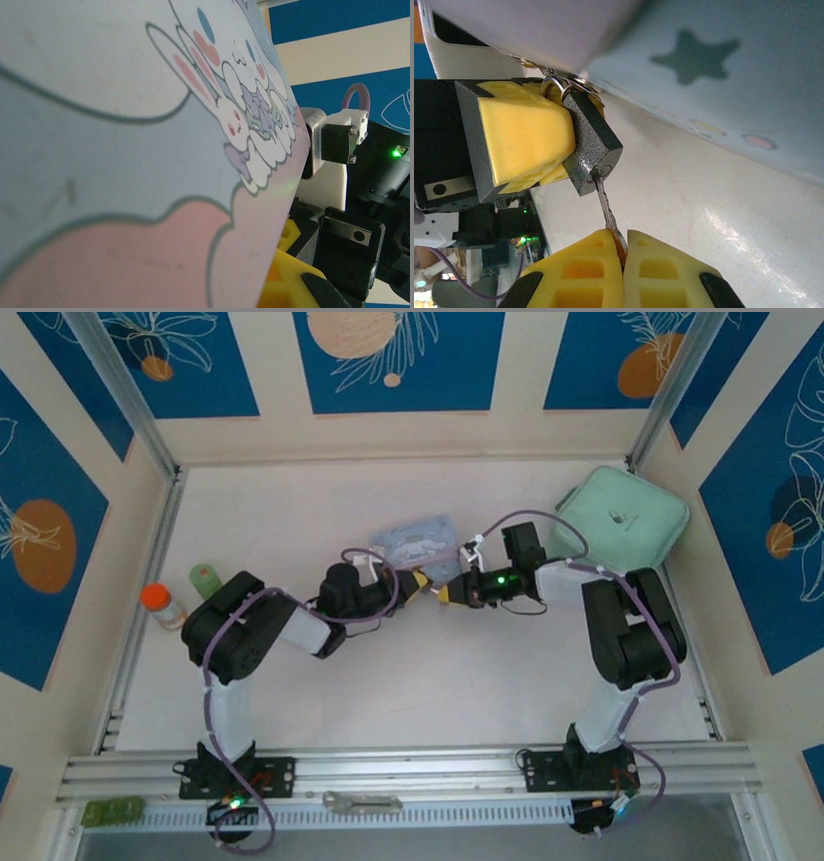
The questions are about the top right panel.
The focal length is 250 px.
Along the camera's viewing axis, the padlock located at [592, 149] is 3.6 in out.
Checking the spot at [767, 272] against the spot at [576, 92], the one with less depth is the spot at [576, 92].
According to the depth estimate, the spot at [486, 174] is 4.2 in from the camera.
